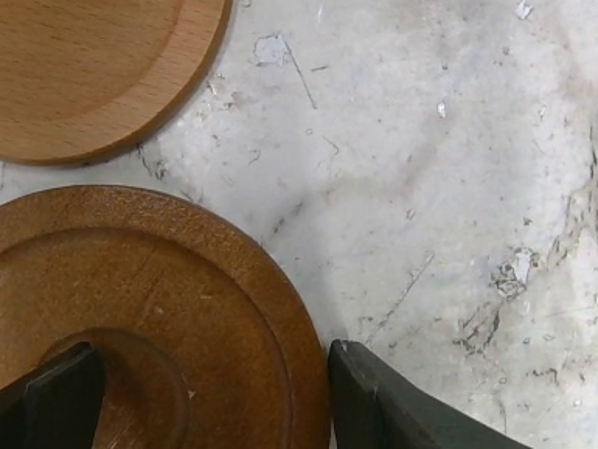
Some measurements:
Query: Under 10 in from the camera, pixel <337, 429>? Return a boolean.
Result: true
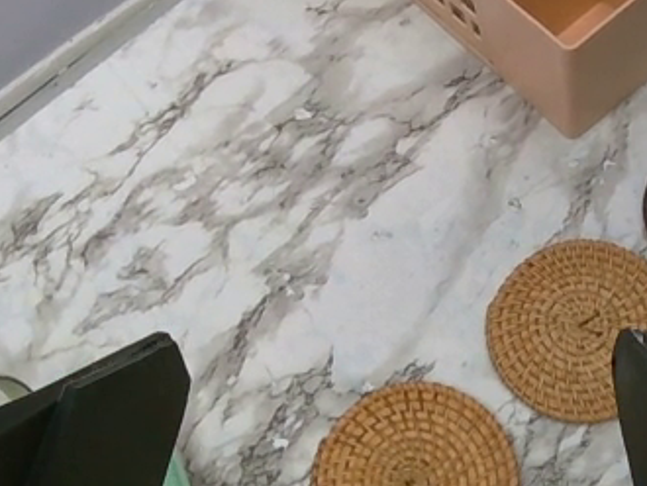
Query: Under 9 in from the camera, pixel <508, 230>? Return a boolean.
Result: false
